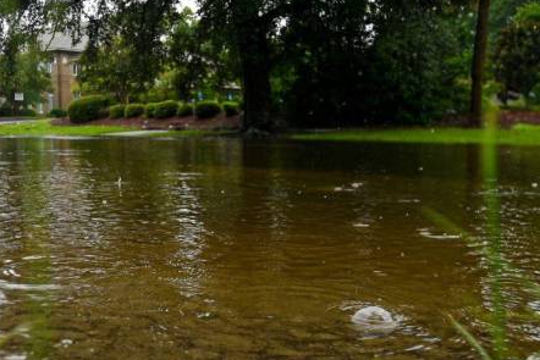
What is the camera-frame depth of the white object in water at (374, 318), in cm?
335.7
